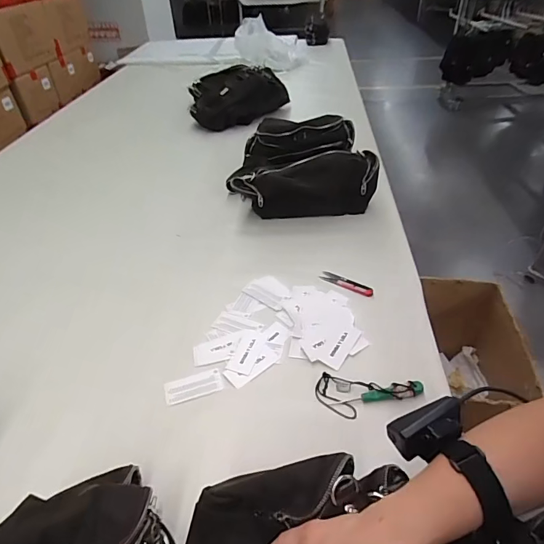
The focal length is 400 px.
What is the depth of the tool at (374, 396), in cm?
55.7
